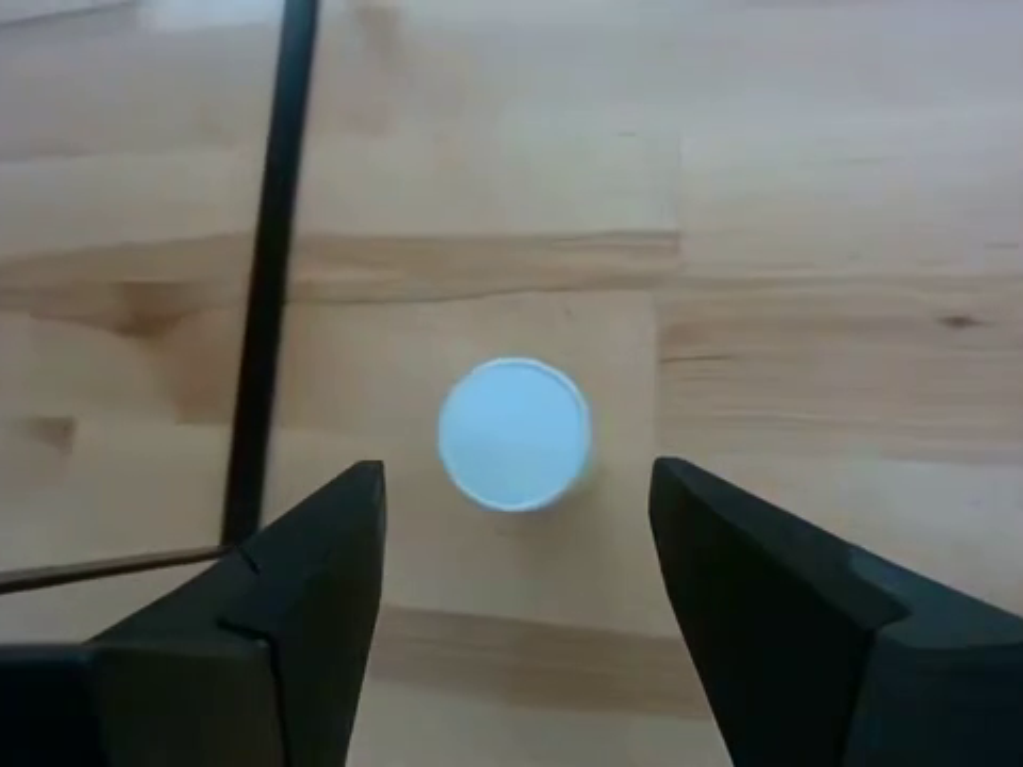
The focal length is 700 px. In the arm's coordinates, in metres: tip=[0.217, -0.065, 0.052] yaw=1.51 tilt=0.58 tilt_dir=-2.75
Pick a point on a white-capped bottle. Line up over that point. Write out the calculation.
White-capped bottle: pixel (516, 433)
Where the gripper would land: (545, 499)
Offset right in the image: about -0.005 m
Offset up in the image: about 0.011 m
Image right, in the arm's axes = (cos(yaw), sin(yaw)) = (cos(1.51), sin(1.51)) = (0.061, 0.998)
Image up, in the arm's axes = (-sin(yaw), cos(yaw)) = (-0.998, 0.061)
Move = offset right * image right + offset up * image up = -0.005 * (0.061, 0.998) + 0.011 * (-0.998, 0.061) = (-0.011, -0.004) m
New position = tip + move = (0.217, -0.065) + (-0.011, -0.004) = (0.206, -0.069) m
Distance to move = sqrt((-0.011)^2 + (-0.004)^2) = 0.012 m
Lined up to begin with (within 0.02 m)? 0.012 < 0.02, so yes
